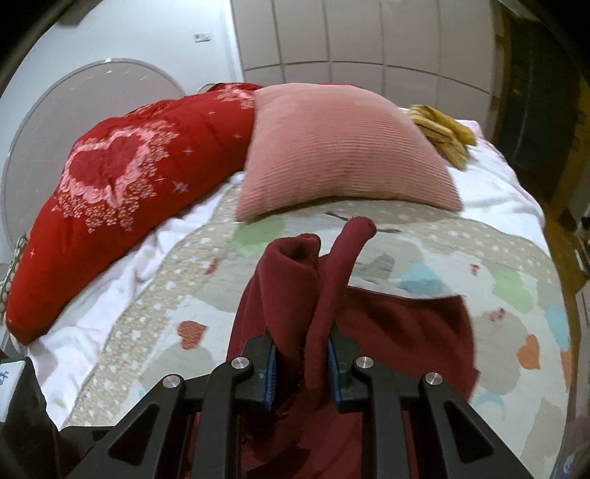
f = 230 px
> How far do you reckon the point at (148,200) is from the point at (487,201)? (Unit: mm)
718 mm
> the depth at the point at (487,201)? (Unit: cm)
36.7 cm
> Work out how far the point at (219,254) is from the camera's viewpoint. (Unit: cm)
33.8 cm
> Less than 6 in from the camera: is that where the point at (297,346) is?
yes
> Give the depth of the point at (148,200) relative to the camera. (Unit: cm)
35.9 cm
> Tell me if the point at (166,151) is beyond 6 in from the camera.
yes
